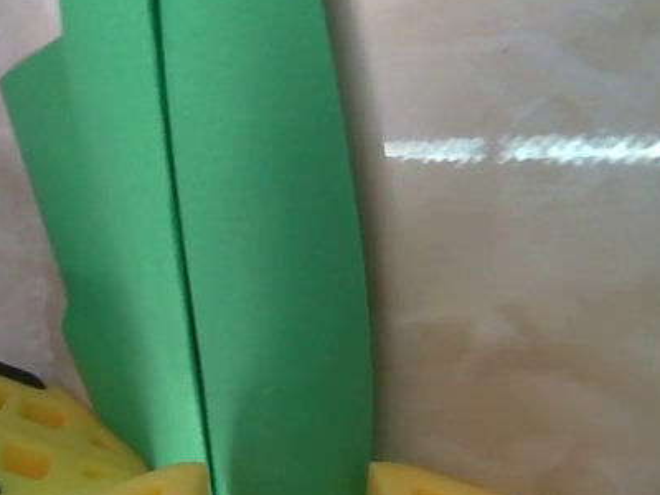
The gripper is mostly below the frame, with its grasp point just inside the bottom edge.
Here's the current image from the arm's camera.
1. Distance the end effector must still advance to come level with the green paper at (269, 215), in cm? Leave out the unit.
1.8
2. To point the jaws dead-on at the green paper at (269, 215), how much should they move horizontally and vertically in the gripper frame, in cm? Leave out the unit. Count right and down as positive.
(-0.3, -3.6)
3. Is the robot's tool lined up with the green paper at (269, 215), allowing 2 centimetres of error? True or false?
False
